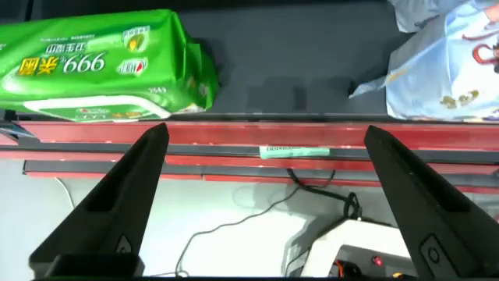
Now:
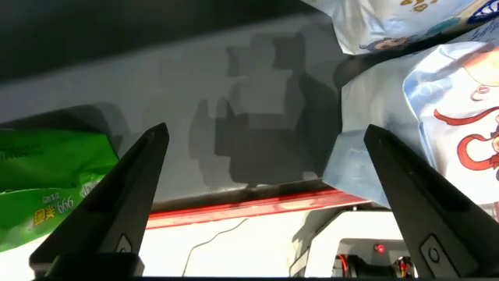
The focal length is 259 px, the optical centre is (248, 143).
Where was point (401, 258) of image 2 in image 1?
[395, 275]
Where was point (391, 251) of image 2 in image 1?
[388, 266]
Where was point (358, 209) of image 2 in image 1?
[362, 220]
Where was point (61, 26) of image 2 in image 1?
out of view
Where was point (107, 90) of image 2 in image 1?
[217, 30]
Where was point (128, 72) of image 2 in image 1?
[234, 21]
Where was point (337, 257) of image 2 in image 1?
[334, 264]
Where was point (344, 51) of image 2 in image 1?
[398, 31]
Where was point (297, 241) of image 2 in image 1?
[296, 246]
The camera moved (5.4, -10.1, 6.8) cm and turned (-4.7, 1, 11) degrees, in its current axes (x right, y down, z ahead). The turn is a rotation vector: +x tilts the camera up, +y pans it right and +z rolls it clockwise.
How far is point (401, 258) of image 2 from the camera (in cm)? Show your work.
In image 1: (395, 275)
Lens distortion: small
Without the rotation = (395, 275) rotated by (4.7, -1, -11) degrees = (404, 220)
Shift in y = 220 − 258 = -38 px
Pixels from centre = 220 − 143 = 77 px
Depth = (focal length × move down − pixels from centre × move ahead) ÷ shift = (259 × (-10.1) − 77 × 6.8) ÷ (-38) = (-2615.9 − 523.6) ÷ (-38) = -3139.5 ÷ (-38) = 82.6 cm
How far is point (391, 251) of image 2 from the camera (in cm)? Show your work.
In image 1: (388, 266)
Lens distortion: small
Without the rotation = (388, 266) rotated by (4.7, -1, -11) degrees = (396, 213)
Shift in y = 213 − 251 = -38 px
Pixels from centre = 213 − 143 = 70 px
Depth = (focal length × move down − pixels from centre × move ahead) ÷ shift = (259 × (-10.1) − 70 × 6.8) ÷ (-38) = (-2615.9 − 476) ÷ (-38) = -3091.9 ÷ (-38) = 81.4 cm
